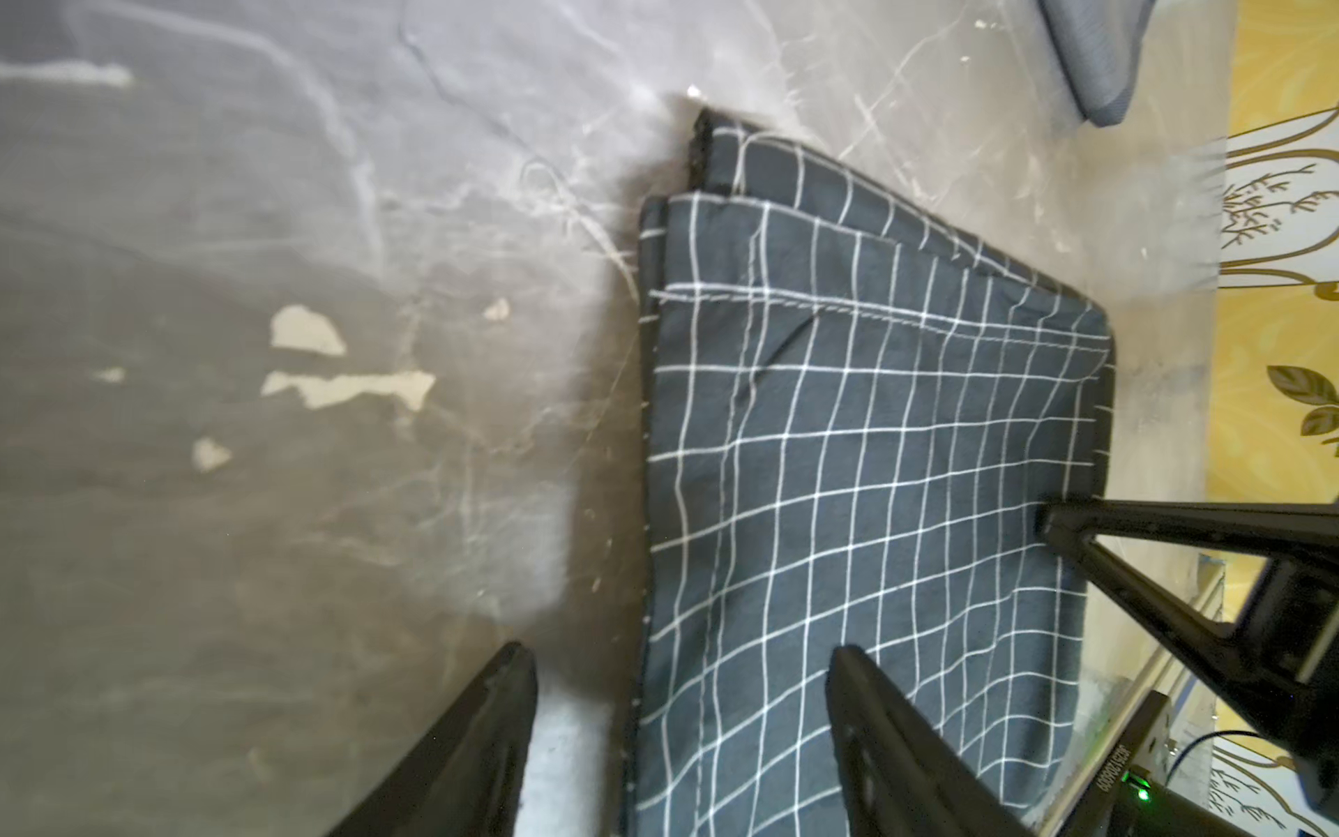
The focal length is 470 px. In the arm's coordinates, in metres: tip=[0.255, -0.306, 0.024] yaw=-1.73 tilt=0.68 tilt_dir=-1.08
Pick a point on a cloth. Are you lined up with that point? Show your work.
Cloth: at (869, 435)
Where the gripper would land if lowered vertically: (652, 648)
Offset right in the picture ~ 0.074 m
Offset up in the picture ~ 0.038 m
Picture right, in the arm's axes = (cos(yaw), sin(yaw)) = (cos(-1.73), sin(-1.73)) = (-0.159, -0.987)
Picture up, in the arm's axes = (-sin(yaw), cos(yaw)) = (0.987, -0.159)
Move = offset right * picture right + offset up * picture up = 0.074 * (-0.159, -0.987) + 0.038 * (0.987, -0.159) = (0.026, -0.079) m
Target = tip + move = (0.255, -0.306) + (0.026, -0.079) = (0.281, -0.385) m
Distance to move = sqrt(0.026**2 + (-0.079)**2) = 0.083 m
Lined up (within 0.02 m)? 0.083 >= 0.02, so no
